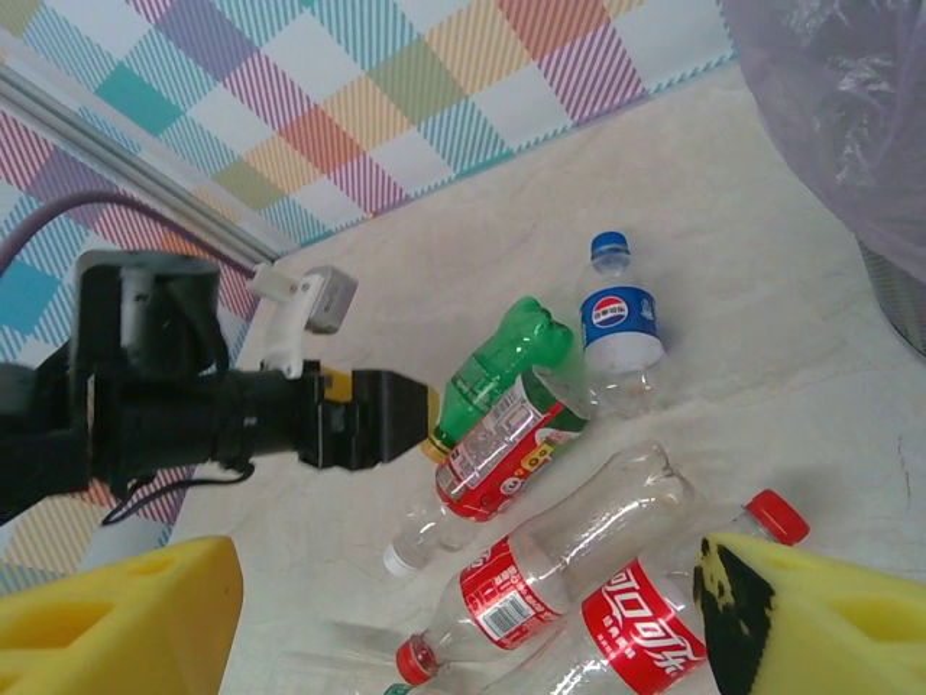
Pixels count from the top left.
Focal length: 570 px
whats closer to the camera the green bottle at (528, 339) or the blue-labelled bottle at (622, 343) the blue-labelled bottle
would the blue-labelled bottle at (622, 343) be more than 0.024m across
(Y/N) Y
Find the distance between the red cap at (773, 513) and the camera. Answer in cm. 30cm
